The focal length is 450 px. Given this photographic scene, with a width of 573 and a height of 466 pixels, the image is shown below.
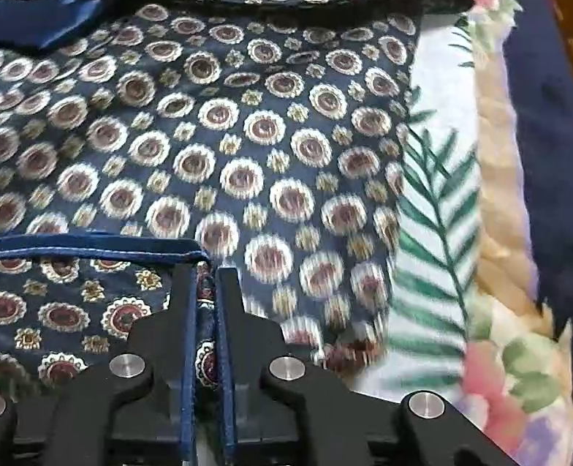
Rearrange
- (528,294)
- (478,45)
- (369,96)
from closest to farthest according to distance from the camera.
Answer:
(369,96) → (528,294) → (478,45)

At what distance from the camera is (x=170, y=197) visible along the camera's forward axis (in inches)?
5.82

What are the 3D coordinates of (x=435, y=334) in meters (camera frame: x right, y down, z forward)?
(0.051, 0.035, 0.146)

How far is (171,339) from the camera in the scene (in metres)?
0.09

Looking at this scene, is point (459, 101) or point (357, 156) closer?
point (357, 156)

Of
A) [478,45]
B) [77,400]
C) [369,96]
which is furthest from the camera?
[478,45]

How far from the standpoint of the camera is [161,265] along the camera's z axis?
13.2 cm

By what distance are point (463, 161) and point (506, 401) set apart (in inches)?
12.80

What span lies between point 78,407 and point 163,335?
0.03 meters

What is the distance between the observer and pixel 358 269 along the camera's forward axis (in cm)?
13.9

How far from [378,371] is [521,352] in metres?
0.36

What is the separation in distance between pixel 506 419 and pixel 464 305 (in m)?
0.32

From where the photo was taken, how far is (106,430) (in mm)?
63

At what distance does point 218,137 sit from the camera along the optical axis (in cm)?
16.0

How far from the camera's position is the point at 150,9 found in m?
0.19

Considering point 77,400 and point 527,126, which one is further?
point 527,126

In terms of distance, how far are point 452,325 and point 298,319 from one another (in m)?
0.06

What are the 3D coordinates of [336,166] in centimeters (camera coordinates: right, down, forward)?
(1.8, -2.3, 15.6)

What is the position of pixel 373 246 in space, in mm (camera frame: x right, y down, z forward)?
(28, 5, 145)

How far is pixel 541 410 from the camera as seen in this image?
382mm

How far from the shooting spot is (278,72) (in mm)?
180

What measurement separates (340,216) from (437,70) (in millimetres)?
104
